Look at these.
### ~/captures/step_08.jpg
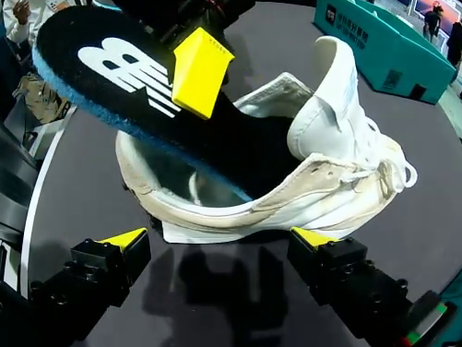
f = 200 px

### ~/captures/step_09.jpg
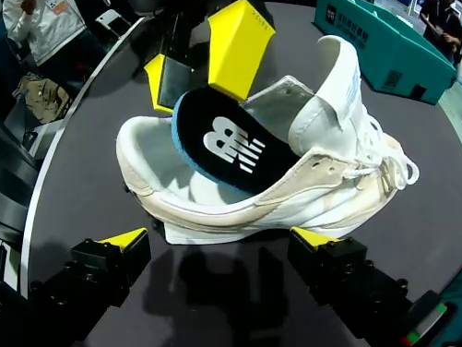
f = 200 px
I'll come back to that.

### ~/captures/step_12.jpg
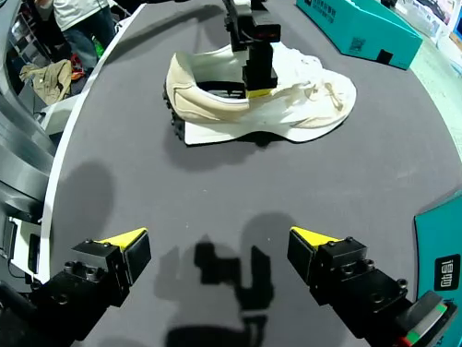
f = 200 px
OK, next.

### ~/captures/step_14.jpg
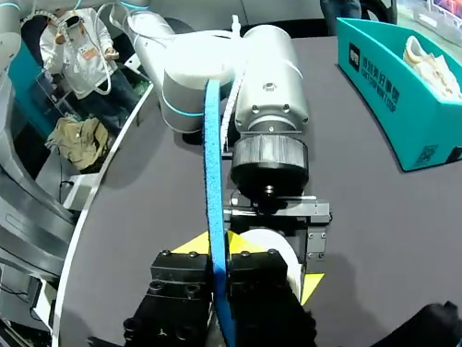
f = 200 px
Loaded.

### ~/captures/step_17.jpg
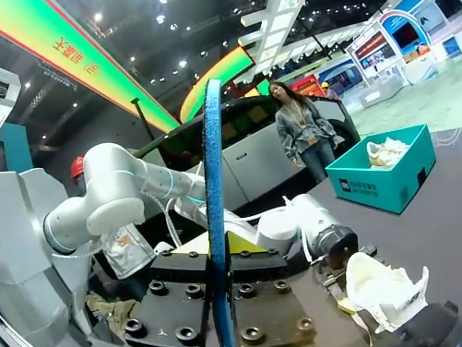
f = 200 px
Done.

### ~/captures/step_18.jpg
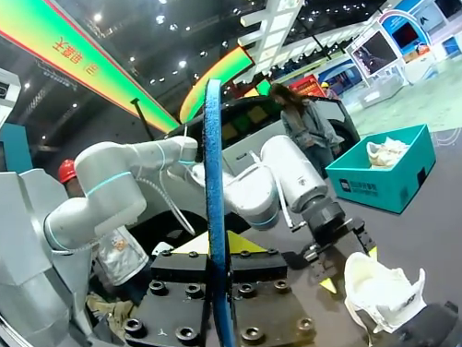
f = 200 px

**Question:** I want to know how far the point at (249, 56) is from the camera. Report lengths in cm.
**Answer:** 618.3

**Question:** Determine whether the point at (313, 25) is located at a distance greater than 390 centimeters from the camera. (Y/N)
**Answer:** Y.

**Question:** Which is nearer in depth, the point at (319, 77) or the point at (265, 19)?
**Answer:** point at (265, 19)

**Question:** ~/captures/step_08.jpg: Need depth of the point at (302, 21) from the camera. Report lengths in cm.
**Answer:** 45.8

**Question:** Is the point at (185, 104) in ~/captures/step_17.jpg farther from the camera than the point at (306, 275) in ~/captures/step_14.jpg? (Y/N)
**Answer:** Y.

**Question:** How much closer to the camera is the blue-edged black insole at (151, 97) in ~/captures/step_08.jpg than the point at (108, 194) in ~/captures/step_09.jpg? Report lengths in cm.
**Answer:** 14.4

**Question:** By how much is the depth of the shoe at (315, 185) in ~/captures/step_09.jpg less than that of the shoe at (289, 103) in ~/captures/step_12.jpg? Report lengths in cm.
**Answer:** 11.5

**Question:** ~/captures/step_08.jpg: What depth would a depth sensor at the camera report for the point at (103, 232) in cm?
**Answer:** 18.7

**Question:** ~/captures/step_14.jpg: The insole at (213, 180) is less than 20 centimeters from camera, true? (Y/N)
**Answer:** Y.

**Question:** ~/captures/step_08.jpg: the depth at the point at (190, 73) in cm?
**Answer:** 7.4

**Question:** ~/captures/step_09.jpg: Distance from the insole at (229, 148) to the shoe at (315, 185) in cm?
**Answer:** 5.5

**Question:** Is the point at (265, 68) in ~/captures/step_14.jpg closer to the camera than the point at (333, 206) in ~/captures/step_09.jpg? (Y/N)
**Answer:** N.

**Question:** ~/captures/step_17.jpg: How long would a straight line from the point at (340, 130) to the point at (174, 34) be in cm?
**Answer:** 523.4

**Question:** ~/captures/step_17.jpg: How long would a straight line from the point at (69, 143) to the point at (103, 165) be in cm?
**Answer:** 687.0

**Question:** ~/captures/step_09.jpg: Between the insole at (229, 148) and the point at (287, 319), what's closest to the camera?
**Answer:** insole at (229, 148)

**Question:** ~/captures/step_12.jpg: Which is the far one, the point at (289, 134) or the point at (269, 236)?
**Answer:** point at (289, 134)

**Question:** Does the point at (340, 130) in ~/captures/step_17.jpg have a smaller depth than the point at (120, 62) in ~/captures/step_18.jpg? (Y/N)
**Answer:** Y.

